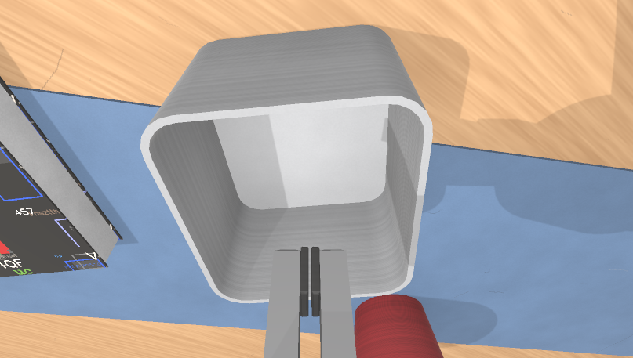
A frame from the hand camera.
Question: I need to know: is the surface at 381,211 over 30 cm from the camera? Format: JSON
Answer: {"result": false}

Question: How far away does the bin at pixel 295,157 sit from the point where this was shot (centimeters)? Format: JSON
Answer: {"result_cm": 18.1}

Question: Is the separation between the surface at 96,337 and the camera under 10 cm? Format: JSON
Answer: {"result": false}

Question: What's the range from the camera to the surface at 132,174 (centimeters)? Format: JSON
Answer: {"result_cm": 19.1}

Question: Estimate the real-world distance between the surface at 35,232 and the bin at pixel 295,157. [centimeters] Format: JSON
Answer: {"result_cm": 14.6}

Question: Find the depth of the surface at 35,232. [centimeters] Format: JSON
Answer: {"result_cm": 18.8}

